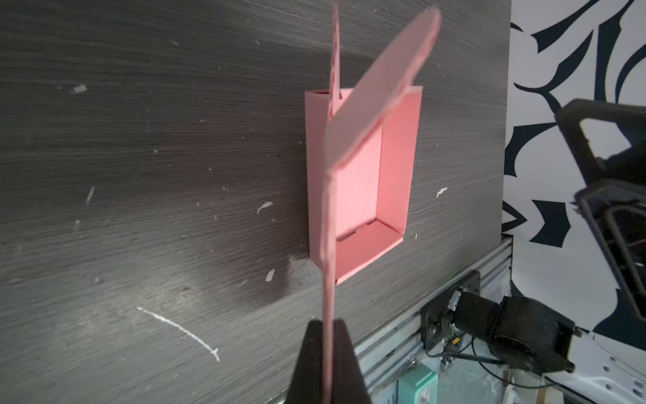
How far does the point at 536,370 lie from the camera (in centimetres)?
34.4

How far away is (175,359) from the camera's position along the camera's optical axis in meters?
0.189

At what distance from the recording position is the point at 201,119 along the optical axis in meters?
0.182

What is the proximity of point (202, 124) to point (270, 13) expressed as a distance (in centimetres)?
10.7

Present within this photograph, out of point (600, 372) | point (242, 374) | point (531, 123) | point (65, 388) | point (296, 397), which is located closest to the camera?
point (296, 397)

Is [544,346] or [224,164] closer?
[224,164]

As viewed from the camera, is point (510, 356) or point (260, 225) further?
point (510, 356)

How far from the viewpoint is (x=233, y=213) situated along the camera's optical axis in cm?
20.4

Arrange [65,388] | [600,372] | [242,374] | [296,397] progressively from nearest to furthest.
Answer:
[296,397] → [65,388] → [242,374] → [600,372]

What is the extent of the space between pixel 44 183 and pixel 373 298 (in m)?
0.314

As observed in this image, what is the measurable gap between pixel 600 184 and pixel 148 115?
259mm

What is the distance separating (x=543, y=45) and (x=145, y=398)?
2.715ft

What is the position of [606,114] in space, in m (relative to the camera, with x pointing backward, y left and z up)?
(-0.156, -0.183, 0.053)

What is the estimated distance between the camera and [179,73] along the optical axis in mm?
171

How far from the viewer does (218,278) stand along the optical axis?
202mm

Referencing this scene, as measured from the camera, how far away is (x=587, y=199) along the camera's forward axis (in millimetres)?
125

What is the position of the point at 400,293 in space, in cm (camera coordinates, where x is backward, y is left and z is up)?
(-35.9, -11.1, -12.2)

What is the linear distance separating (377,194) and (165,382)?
249 millimetres

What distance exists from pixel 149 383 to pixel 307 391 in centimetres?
18.5

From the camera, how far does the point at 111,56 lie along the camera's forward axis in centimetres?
14.9

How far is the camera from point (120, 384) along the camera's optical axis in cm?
17.1

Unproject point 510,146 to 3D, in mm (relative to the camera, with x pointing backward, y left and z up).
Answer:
(-598, -458, 127)
